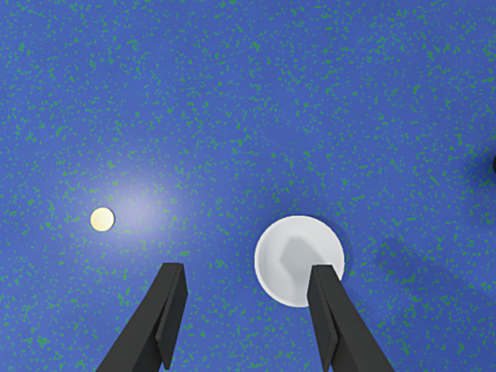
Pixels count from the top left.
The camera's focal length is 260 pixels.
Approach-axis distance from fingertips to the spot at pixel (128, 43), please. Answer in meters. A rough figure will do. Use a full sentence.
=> Measured along the approach axis, the fingertips are short of the spot at pixel (128, 43) by 0.21 m.
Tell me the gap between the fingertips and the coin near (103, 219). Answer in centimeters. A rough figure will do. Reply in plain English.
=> Straight-line range from the fingertips to the coin near (103, 219): 18 cm.
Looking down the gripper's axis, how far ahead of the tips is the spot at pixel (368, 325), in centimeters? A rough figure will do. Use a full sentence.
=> Measured along the approach axis, the fingertips are short of the spot at pixel (368, 325) by 6 cm.
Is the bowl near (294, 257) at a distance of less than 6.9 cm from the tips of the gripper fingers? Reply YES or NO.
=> NO.
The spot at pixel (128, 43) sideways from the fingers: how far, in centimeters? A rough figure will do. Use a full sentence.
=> With respect to the gripper tips, the lateral displacement of the spot at pixel (128, 43) is 12 cm left.
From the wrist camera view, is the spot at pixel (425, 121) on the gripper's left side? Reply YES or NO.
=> NO.
